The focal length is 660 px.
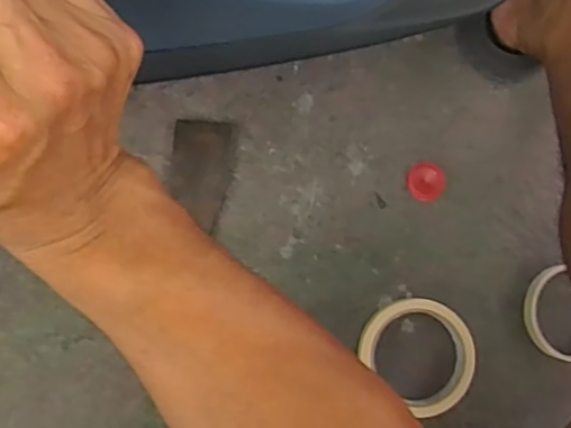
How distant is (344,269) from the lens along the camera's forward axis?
0.578 meters

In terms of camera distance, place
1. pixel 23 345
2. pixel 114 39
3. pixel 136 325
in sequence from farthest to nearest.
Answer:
pixel 23 345 → pixel 136 325 → pixel 114 39

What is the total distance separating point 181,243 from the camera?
28.4cm

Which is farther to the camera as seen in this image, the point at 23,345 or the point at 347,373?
the point at 23,345

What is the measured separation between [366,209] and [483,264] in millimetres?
121

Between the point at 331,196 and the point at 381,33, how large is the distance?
0.211 m

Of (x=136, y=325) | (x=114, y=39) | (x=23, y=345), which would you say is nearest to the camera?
(x=114, y=39)

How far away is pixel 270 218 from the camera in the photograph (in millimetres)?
580

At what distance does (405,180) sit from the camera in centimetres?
58.1

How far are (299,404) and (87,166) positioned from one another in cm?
13.0

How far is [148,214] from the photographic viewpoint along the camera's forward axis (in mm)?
282

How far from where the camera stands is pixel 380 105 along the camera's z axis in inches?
23.41

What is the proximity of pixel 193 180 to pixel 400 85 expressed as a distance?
206mm

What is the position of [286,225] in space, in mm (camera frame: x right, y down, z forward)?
(1, 10, 581)

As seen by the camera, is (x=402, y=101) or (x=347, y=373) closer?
(x=347, y=373)

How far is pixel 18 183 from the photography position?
23.1 cm

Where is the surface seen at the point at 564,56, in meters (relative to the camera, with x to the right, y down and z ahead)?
(0.217, -0.122, 0.490)

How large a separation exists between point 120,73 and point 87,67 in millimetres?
21

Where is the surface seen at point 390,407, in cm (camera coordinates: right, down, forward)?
(4.6, 8.5, 28.9)

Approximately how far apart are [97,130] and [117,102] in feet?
0.051

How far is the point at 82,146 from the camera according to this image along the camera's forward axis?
24.9 centimetres

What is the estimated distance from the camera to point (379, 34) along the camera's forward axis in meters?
0.396

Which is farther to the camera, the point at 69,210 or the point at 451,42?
the point at 451,42
